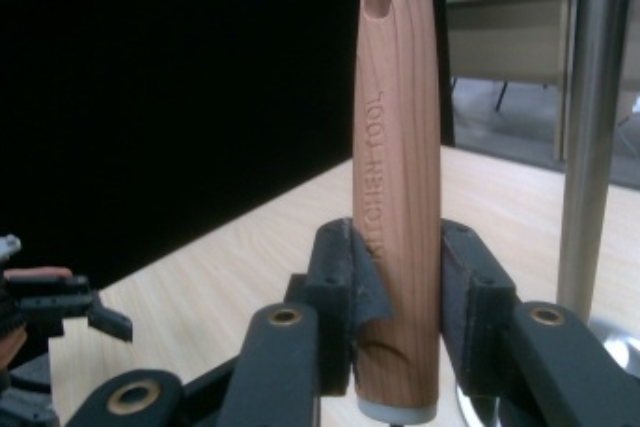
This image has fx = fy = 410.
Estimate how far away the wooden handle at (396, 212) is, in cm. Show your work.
True span ≈ 2.0 cm
Edge pixels: (353, 212), (439, 212)
Apparent span = 439 - 353 = 86 px
Depth = focal length × true span / apparent span = 410 × 2.0 / 86 = 9.5 cm
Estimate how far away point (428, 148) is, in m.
0.093
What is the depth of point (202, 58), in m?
1.135
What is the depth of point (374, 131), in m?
0.093
